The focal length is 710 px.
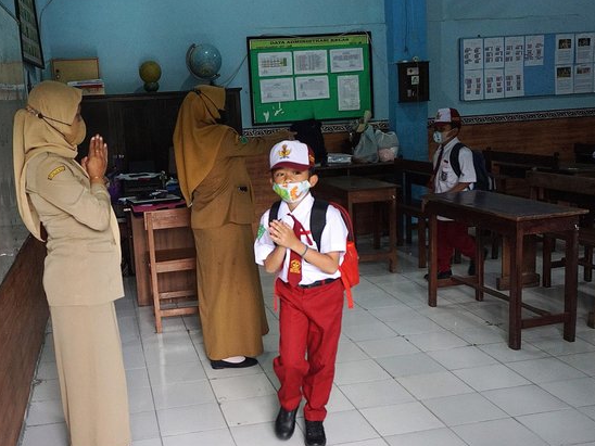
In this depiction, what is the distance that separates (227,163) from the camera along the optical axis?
12.9 feet

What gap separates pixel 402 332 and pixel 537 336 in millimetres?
817

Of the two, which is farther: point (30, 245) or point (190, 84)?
point (190, 84)

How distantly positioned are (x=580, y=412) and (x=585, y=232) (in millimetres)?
1812

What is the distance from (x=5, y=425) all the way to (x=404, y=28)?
558cm

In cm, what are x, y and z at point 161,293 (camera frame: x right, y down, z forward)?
(-95, 49, 493)

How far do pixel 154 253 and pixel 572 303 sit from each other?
8.65 ft

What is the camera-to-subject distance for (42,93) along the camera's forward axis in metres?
2.69

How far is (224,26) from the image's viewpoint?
6.83 meters

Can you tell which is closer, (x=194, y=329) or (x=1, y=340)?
(x=1, y=340)

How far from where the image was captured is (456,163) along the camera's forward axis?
5236 millimetres

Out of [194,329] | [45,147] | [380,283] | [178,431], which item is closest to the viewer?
[45,147]

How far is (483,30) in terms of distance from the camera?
7527 millimetres

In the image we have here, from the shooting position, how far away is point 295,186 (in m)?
2.81

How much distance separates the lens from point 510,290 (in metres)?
4.12

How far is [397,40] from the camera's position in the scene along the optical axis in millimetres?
7134

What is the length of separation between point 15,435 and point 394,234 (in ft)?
11.9

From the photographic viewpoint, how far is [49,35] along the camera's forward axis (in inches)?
253

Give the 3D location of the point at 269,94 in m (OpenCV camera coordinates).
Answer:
(-0.27, -1.26, 7.01)

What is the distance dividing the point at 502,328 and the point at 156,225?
7.60ft

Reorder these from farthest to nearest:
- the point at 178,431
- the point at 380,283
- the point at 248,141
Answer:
the point at 380,283, the point at 248,141, the point at 178,431

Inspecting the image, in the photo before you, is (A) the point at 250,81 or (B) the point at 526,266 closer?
(B) the point at 526,266

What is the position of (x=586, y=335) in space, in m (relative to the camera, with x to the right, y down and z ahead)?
(1.75, 0.68, 4.25)
